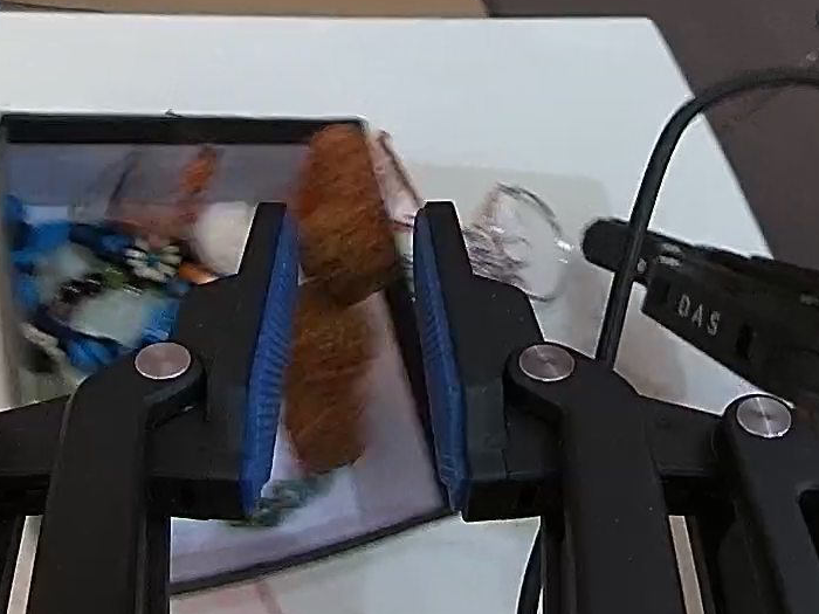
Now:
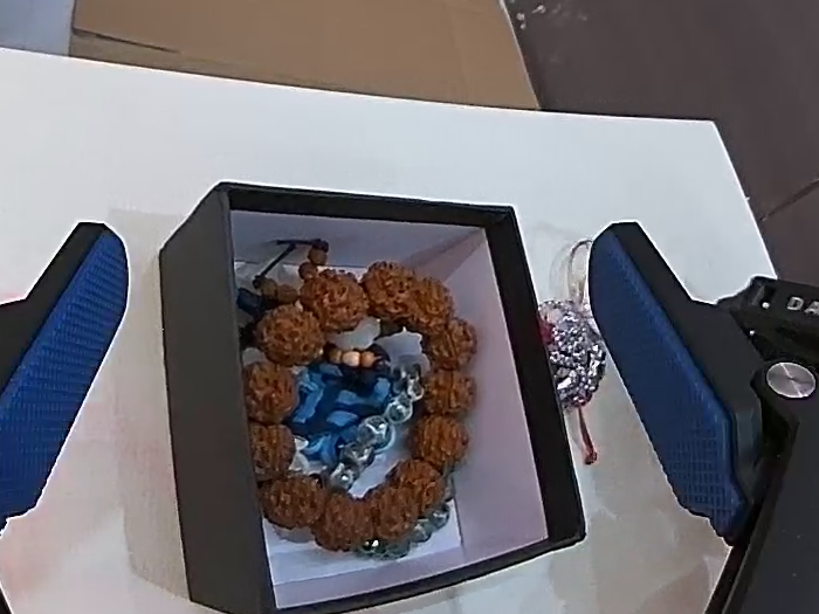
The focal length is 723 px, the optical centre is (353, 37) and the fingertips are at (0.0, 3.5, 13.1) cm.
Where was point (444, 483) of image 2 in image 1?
[327, 441]
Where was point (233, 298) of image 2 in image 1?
[12, 242]
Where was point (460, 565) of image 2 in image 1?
[348, 536]
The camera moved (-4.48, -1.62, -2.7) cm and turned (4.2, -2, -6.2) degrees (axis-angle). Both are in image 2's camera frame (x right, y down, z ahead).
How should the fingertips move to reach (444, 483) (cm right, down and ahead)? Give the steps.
In image 1: (327, 441)
Lens distortion: too large to triangulate
Depth ≈ 19.7 cm
Right of the camera ≈ 2.9 cm
Down from the camera ≈ 14.2 cm
Offset = (right, down, depth) - fingertips = (2.9, 14.2, 19.7) - (0.0, 3.5, 13.1) = (2.9, 10.7, 6.6) cm
Would the fingertips close on that exact spot? no
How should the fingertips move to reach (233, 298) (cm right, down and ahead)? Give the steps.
In image 1: (12, 242)
Lens distortion: too large to triangulate
Depth ≈ 16.5 cm
Right of the camera ≈ -2.9 cm
Down from the camera ≈ 6.3 cm
Offset = (right, down, depth) - fingertips = (-2.9, 6.3, 16.5) - (0.0, 3.5, 13.1) = (-2.9, 2.8, 3.4) cm
Would the fingertips close on that exact spot? no
